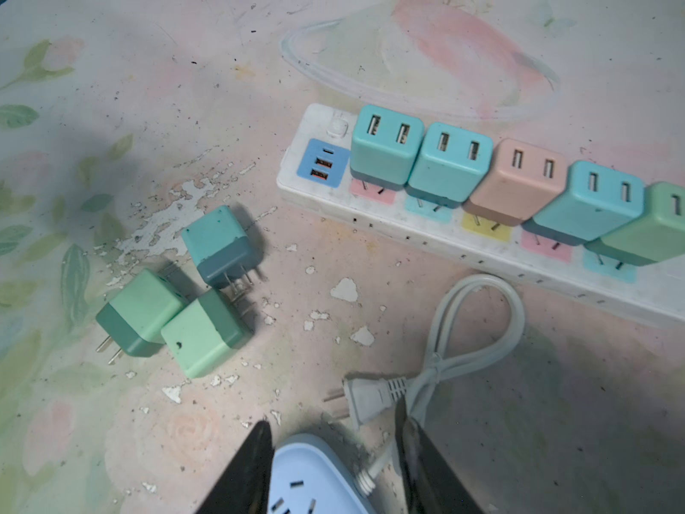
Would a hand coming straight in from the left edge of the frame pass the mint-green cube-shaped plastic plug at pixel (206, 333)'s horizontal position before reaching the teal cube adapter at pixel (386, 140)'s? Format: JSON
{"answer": "yes"}
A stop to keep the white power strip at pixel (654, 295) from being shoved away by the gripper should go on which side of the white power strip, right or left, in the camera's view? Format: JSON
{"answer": "right"}
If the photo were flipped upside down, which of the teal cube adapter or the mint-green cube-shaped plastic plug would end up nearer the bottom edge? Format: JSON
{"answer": "the teal cube adapter"}
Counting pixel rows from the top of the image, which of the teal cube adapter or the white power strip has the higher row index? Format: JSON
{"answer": "the white power strip"}
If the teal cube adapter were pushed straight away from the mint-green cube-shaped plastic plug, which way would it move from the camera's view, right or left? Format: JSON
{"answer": "right"}
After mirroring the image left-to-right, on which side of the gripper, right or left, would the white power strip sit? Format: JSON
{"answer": "left"}
